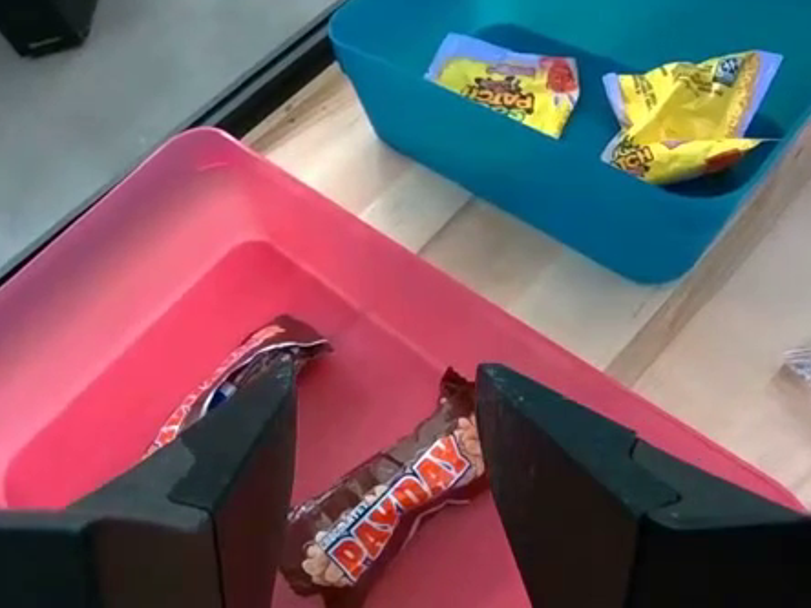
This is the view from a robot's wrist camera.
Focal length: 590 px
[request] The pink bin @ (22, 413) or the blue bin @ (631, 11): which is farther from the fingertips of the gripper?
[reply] The blue bin.
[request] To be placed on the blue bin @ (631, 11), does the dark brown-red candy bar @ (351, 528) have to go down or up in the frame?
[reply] Up.
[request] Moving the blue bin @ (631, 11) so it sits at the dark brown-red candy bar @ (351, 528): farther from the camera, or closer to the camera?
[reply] Closer.
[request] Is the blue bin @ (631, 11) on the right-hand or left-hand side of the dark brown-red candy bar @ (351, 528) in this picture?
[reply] Right.
